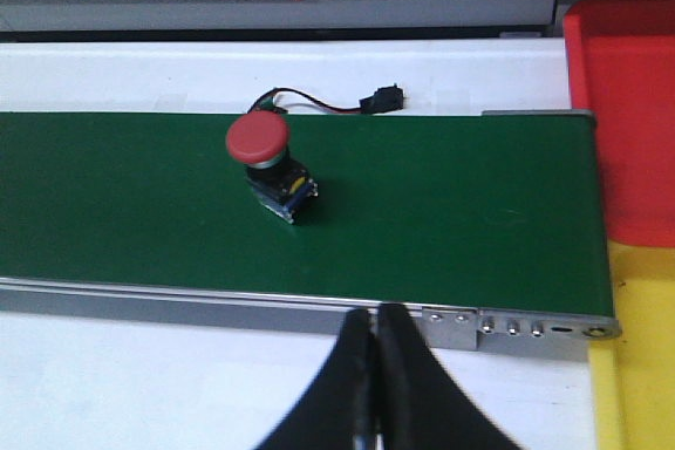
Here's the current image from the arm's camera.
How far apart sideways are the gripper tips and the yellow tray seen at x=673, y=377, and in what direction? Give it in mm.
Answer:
185 mm to the right
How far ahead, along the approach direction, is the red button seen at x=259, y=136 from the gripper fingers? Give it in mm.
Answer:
230 mm
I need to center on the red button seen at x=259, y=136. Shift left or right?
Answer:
left
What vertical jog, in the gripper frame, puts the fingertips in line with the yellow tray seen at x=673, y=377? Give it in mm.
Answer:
165 mm down
